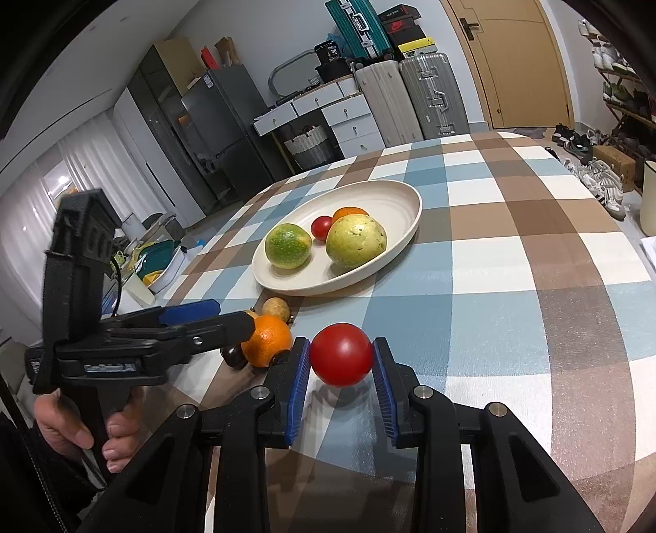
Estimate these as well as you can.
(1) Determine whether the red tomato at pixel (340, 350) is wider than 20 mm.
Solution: Yep.
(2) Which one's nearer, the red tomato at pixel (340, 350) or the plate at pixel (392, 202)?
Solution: That's the red tomato.
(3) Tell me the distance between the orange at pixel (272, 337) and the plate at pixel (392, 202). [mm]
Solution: It comes to 230 mm.
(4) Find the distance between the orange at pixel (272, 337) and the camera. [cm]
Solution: I'd say 19.3 cm.
